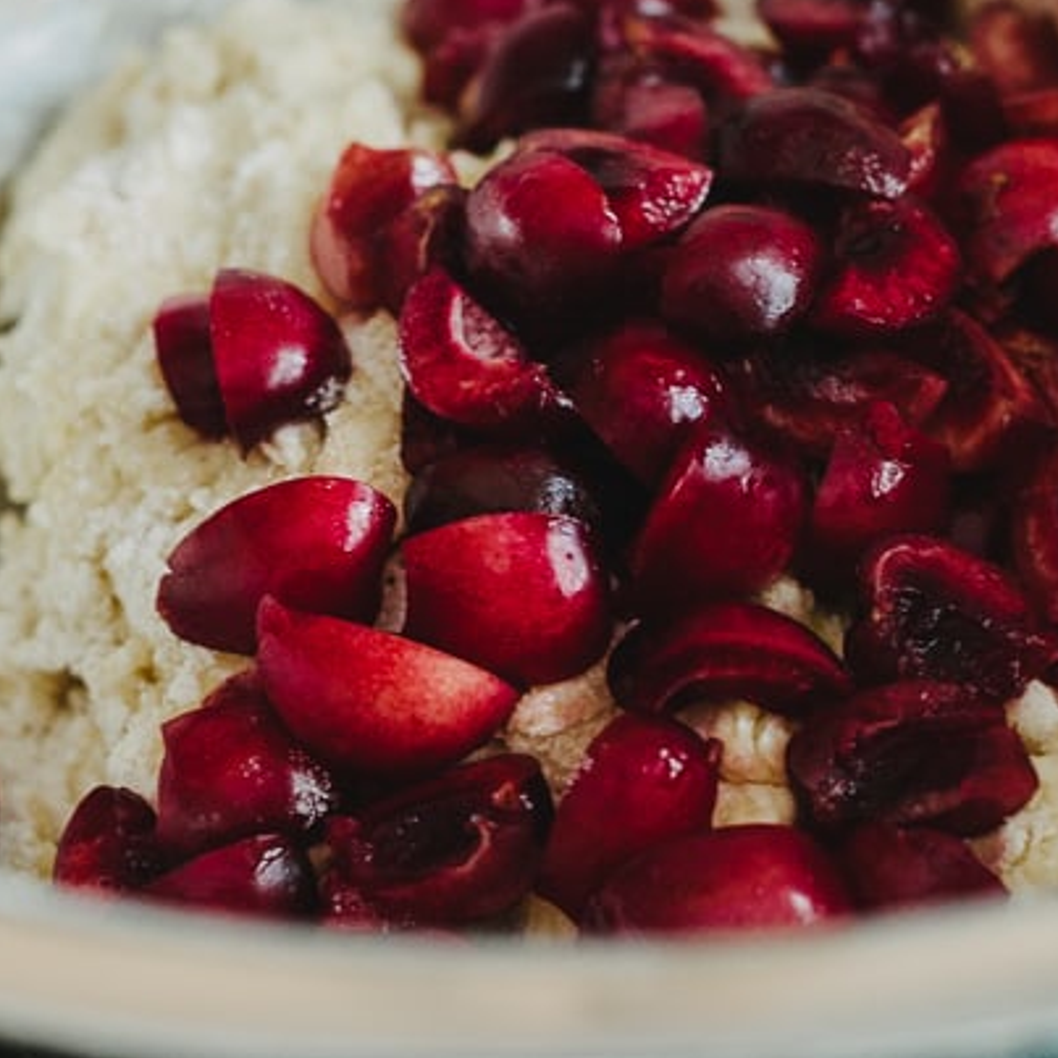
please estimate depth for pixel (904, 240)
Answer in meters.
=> Looks like 0.292 m.
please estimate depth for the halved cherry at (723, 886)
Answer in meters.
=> Looks like 0.254 m.
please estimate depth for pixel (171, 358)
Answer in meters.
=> Looks like 0.309 m.
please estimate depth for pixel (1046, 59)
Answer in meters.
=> Looks like 0.341 m.
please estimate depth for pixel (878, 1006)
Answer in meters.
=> Looks like 0.204 m.
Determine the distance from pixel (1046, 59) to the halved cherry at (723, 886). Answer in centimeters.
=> Close to 13.6 cm.
